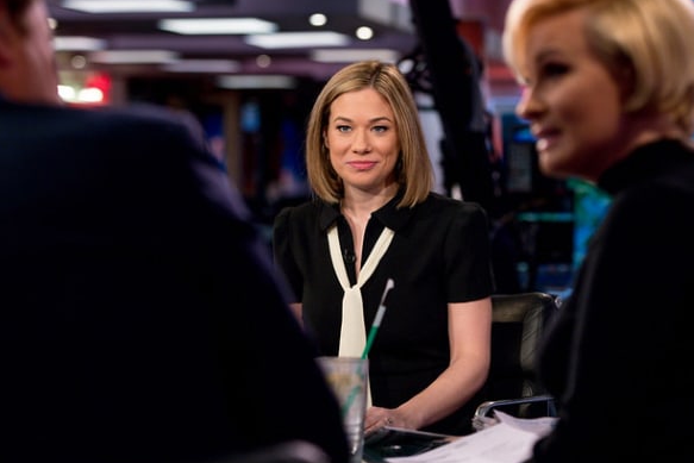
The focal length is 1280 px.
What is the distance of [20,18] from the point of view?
1301 mm

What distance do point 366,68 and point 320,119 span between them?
16cm

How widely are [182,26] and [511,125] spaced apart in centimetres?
342

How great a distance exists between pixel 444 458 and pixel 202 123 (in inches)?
664

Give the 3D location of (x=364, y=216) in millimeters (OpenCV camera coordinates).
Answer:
(41, -36, 2938)

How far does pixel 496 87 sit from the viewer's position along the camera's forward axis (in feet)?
43.7

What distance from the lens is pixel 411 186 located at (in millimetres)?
2905

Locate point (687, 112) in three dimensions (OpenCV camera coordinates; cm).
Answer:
(38, -13, 143)

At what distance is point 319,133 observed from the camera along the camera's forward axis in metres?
3.01

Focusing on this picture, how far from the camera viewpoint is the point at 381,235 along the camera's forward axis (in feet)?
9.44

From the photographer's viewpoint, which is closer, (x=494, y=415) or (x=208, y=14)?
(x=494, y=415)

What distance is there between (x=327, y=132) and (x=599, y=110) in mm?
1598

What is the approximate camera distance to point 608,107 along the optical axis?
1.43m

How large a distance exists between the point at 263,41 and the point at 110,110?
12.9 m

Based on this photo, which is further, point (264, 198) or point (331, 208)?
point (264, 198)

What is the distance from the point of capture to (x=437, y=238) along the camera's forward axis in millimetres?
2863

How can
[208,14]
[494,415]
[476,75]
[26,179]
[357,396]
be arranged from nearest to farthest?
[26,179] < [357,396] < [494,415] < [476,75] < [208,14]

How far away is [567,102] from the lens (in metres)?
1.44

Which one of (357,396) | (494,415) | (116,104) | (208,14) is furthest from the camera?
(116,104)

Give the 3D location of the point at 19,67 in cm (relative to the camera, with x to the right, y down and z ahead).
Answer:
(-33, -17, 131)

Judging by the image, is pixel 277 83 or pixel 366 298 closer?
pixel 366 298

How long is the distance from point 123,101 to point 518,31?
55.6 ft

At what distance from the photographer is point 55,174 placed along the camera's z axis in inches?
45.6
